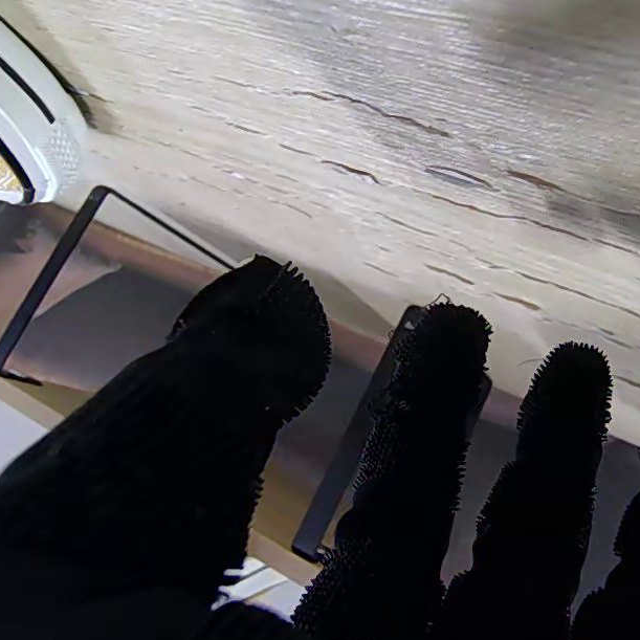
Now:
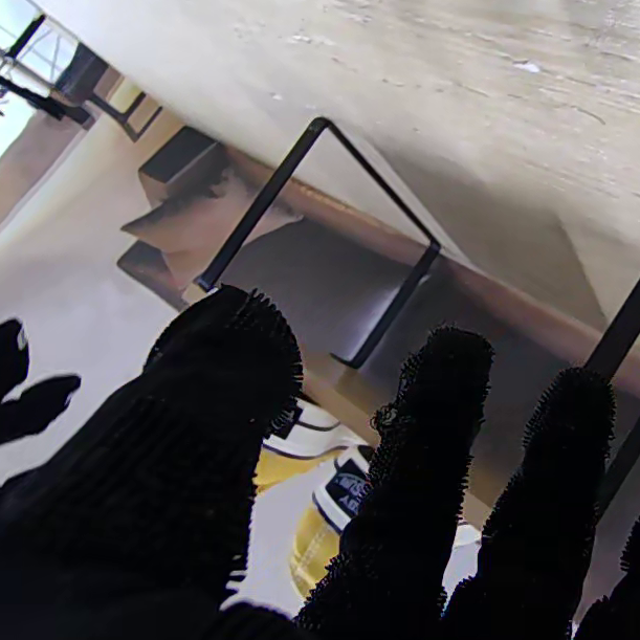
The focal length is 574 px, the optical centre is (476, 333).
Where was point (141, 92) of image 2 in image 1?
out of view
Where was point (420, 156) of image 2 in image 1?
[197, 220]
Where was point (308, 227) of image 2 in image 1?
[130, 275]
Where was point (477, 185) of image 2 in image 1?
[258, 245]
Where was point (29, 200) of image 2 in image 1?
out of view
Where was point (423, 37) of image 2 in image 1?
[146, 141]
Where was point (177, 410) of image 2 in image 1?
on the gripper
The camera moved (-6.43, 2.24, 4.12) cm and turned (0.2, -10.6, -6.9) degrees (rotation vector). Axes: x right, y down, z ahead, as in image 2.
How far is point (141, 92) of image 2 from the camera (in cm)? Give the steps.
Match in image 1: out of view, so can't triangulate
Estimated depth: about 86.5 cm
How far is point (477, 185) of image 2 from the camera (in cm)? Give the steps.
Match in image 1: (258, 245)
Lens distortion: small
Corrected for the turn = (258, 245) rotated by (-0.2, 10.6, 6.9) degrees = (384, 233)
Shift in x = 384 - 477 = -93 px
Pixels from centre = 384 - 476 = -92 px
Depth = (focal length * move right - pixels from centre * move ahead) / shift = (574 * (-6.43) - (-92) * 4.12) / (-93) = (-3690.82 - (-379.04)) / (-93) = -3311.78 / (-93) = 35.6 cm
